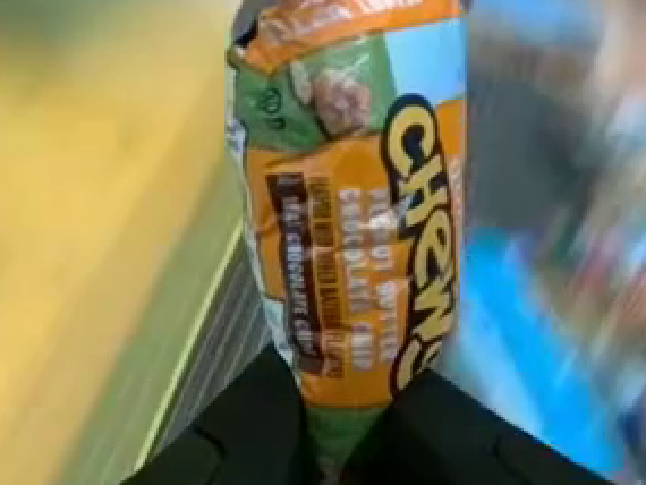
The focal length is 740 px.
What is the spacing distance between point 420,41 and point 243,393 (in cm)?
4.3

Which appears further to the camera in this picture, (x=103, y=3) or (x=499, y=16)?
(x=499, y=16)

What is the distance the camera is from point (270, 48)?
0.075 m

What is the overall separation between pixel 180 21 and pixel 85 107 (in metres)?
0.065

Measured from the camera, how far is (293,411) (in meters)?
0.079

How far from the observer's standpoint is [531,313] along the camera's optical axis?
1.092 feet

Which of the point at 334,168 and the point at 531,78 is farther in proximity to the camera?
the point at 531,78

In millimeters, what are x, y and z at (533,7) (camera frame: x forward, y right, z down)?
(494, 137, -154)

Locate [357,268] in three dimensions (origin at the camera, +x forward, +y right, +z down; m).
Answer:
(0.079, 0.003, 0.003)

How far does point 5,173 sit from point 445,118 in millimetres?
294

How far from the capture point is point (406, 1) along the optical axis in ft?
0.257

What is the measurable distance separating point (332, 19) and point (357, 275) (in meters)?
0.027

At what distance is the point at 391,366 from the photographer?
83mm

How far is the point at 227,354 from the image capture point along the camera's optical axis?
1.002 ft

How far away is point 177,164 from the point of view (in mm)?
355

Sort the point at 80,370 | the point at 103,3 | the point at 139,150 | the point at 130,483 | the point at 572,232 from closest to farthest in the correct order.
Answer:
the point at 130,483 < the point at 80,370 < the point at 103,3 < the point at 139,150 < the point at 572,232

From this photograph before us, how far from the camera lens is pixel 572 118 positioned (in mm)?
444

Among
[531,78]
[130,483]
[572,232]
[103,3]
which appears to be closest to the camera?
[130,483]

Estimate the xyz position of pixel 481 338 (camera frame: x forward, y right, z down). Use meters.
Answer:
(0.321, 0.067, 0.041)

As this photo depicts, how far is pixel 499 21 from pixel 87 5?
0.870 feet

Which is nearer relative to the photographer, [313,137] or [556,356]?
[313,137]

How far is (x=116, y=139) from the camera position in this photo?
0.354 m

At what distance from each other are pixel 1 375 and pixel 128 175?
4.42 inches
